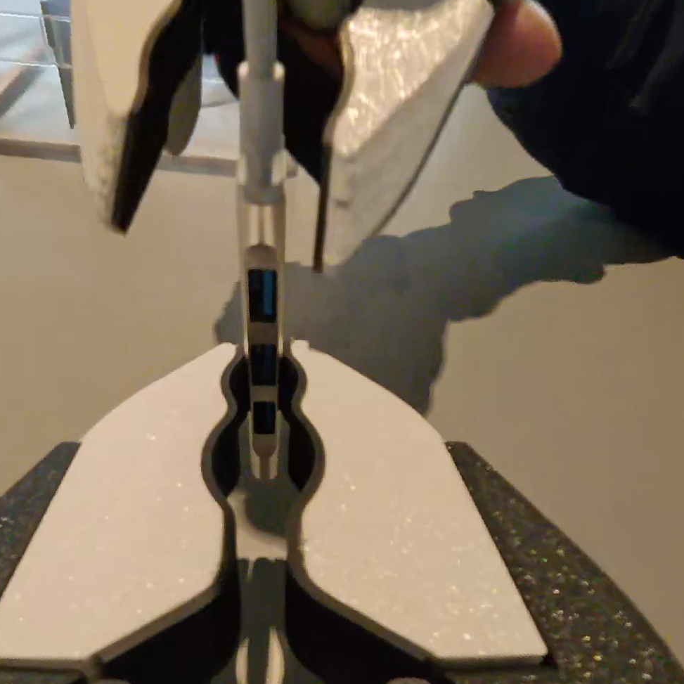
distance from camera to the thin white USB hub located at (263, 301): 10.3cm
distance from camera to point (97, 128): 10.8cm
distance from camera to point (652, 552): 21.1cm
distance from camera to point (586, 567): 7.5cm
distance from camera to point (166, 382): 10.5cm
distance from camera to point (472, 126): 48.9cm
